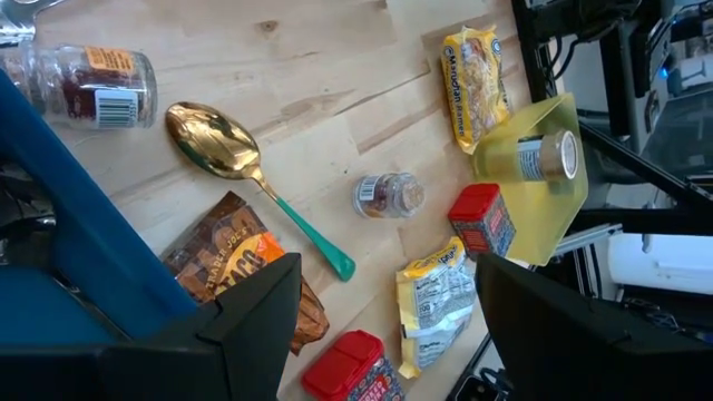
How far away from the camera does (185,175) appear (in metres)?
0.237

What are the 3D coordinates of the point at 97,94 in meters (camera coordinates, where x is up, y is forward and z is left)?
(0.053, 0.173, 0.127)

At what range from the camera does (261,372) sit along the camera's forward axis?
0.074m

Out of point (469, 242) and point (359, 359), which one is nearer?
point (359, 359)

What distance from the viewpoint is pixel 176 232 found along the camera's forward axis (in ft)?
0.765

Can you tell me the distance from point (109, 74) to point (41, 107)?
0.106 feet

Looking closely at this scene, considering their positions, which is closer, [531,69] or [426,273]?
[426,273]

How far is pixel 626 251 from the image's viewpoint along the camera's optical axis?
13.097 ft

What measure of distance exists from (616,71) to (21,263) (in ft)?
3.861

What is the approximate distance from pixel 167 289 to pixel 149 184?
0.068m

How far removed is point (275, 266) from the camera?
0.094 meters

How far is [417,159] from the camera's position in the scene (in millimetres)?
407

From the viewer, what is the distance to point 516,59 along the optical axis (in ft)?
1.944

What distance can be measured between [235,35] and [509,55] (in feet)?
1.545

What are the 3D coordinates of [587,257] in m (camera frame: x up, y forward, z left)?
(-0.117, 0.782, -0.498)

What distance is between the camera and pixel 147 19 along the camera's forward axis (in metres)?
0.223

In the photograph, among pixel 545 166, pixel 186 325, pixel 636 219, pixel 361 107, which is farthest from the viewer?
pixel 636 219
